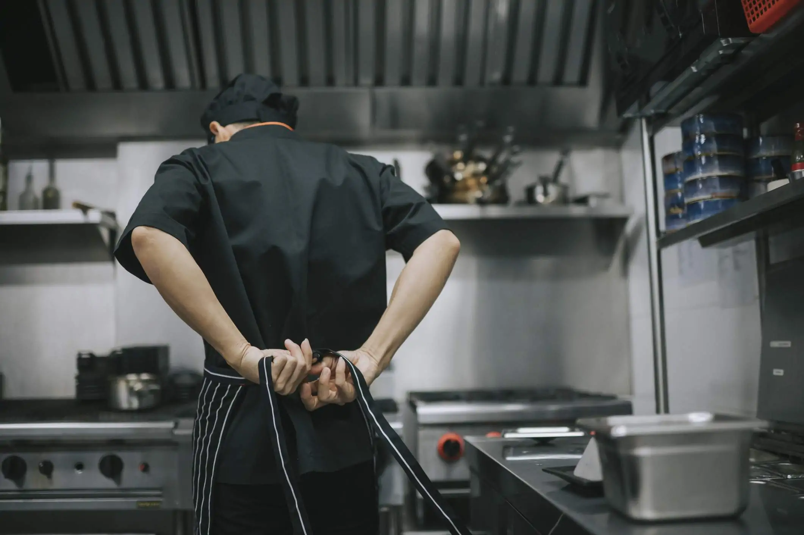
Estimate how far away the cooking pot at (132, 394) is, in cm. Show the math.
Edge pixels: (109, 391), (161, 391)
Physical span ≈ 14.9 cm
Span in pixels = 161 − 109 = 52 px
Focal length ≈ 700 px
Depth = focal length × physical span ÷ span in pixels = 700 × 14.9 ÷ 52 = 200.6 cm
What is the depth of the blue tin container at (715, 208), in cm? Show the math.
Edge pixels: (685, 215), (739, 199)
Physical span ≈ 10.6 cm
Span in pixels = √((739 − 685)² + (215 − 199)²) = 56 px
Depth = focal length × physical span ÷ span in pixels = 700 × 10.6 ÷ 56 = 132.5 cm
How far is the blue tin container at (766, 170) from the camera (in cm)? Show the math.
Edge pixels: (747, 169), (790, 167)
Physical span ≈ 8.0 cm
Span in pixels = √((790 − 747)² + (169 − 167)²) = 43 px
Depth = focal length × physical span ÷ span in pixels = 700 × 8.0 ÷ 43 = 130.2 cm
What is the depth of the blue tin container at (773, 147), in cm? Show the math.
Edge pixels: (748, 147), (792, 145)
Physical span ≈ 8.2 cm
Span in pixels = √((792 − 748)² + (147 − 145)²) = 44 px
Depth = focal length × physical span ÷ span in pixels = 700 × 8.2 ÷ 44 = 130.5 cm
